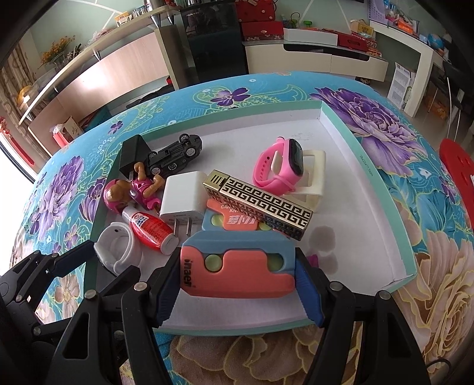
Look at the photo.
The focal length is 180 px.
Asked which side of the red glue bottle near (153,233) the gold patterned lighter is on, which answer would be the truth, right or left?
right

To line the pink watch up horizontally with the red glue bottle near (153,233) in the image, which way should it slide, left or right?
left

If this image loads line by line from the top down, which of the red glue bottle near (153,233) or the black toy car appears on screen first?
the black toy car

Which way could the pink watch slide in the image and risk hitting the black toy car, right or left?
left

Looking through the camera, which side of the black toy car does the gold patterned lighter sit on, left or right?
right

